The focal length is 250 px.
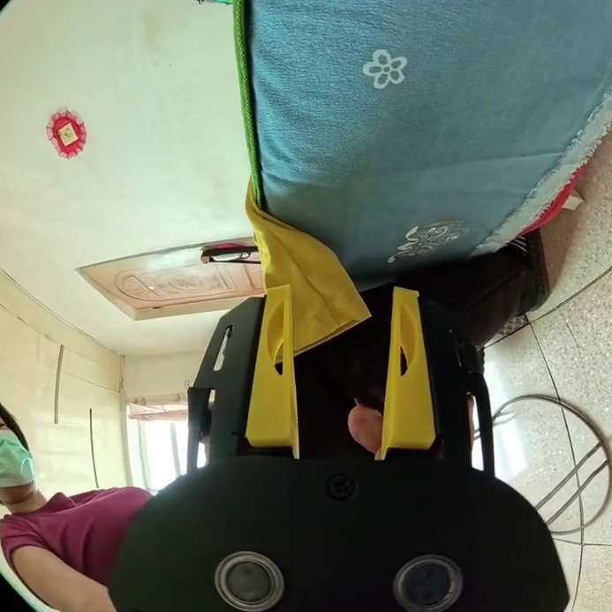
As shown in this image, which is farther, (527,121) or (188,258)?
(188,258)

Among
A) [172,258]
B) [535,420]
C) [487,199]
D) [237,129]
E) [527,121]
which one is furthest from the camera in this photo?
[172,258]

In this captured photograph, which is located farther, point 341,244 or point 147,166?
point 147,166

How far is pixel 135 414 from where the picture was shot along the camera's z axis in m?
2.75

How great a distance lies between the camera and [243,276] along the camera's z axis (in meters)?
2.12

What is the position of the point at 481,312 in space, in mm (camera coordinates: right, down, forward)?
(214, 9, 254)

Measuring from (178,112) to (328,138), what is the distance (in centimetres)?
114.5

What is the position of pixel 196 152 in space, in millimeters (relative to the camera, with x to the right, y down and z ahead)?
(-550, -726, 1003)

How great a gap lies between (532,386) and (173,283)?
2353mm

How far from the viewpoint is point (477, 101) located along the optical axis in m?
0.09

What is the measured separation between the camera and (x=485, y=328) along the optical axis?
25.9 centimetres

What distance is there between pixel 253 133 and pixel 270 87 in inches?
1.64

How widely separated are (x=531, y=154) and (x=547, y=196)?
0.309 ft

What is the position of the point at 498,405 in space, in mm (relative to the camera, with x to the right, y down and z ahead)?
(523, 286, 518)

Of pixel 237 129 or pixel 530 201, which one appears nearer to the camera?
pixel 530 201

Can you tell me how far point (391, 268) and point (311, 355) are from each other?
154mm

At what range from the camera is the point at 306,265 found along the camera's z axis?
192mm

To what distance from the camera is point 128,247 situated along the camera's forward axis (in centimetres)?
147.7

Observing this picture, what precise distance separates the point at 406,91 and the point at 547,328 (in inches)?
21.36

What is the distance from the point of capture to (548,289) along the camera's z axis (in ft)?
1.10

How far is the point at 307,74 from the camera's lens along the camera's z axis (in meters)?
0.10

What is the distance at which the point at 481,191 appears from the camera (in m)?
0.17

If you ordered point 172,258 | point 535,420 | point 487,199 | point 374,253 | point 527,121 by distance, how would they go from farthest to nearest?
point 172,258, point 535,420, point 374,253, point 487,199, point 527,121
